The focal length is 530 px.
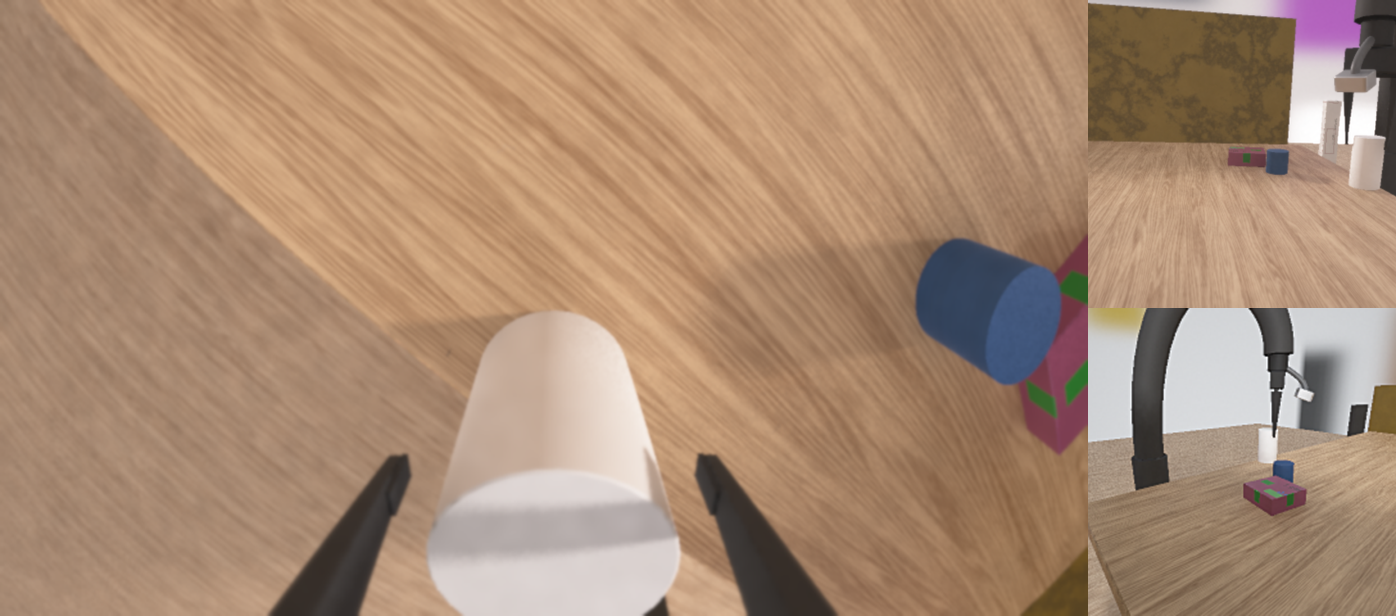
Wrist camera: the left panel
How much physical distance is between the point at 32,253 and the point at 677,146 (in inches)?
56.17

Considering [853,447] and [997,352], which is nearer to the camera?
[997,352]

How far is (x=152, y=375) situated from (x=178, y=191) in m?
0.417

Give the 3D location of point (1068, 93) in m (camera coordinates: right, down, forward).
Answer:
(0.231, -0.095, 0.137)

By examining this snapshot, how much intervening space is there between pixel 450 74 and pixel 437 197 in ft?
0.126

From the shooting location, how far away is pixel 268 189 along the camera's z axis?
16.0cm

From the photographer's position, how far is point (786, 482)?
19.4cm

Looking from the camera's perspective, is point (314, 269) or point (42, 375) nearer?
point (314, 269)

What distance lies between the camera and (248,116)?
15.2 cm

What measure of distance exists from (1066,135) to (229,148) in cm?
34.1

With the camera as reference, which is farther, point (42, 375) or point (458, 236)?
point (42, 375)

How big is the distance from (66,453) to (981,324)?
1.770 metres

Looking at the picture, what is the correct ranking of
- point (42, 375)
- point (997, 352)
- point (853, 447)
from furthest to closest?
point (42, 375), point (853, 447), point (997, 352)

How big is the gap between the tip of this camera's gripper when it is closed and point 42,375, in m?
1.559

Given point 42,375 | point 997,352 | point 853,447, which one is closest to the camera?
point 997,352

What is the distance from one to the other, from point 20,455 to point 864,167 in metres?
2.042

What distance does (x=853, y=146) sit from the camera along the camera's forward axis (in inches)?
5.99

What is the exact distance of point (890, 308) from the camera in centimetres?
17.0

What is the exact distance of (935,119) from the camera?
14.7 cm

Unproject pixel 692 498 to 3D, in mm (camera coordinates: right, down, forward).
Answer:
(59, 76, 197)

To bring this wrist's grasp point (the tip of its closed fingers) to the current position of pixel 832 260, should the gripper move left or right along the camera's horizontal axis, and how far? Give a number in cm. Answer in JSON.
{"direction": "right", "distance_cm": 9.9}

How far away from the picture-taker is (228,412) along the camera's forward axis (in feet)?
3.076

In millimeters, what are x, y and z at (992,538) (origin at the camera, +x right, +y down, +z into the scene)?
(267, 137, 213)

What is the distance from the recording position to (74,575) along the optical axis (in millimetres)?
1211

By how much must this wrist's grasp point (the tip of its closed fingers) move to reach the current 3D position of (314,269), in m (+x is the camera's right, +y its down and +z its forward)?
(-0.081, -0.047, 0.061)

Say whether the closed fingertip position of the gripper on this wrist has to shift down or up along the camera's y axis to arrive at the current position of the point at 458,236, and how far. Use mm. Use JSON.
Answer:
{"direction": "up", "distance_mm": 57}

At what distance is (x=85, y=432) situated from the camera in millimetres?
984
